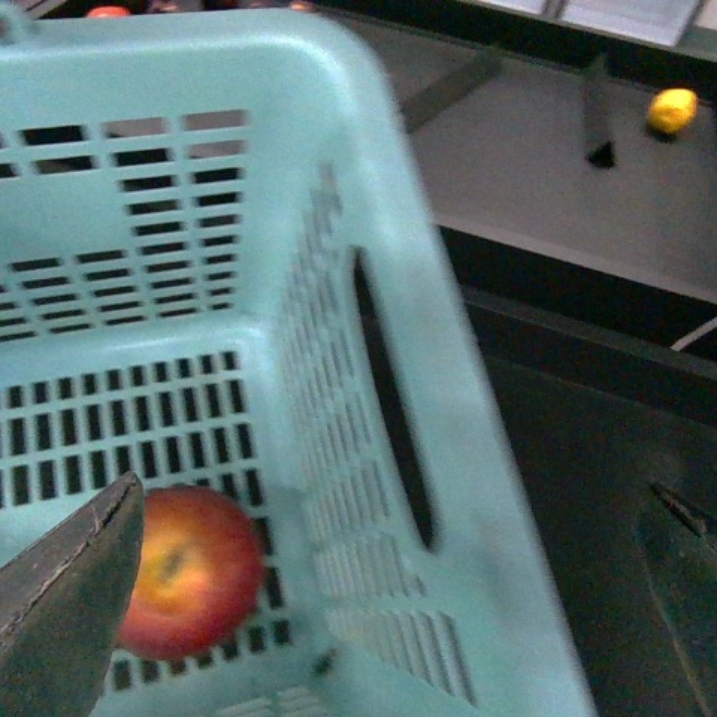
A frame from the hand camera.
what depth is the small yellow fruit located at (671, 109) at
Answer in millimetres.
978 millimetres

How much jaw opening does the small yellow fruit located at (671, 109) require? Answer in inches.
2.9 inches

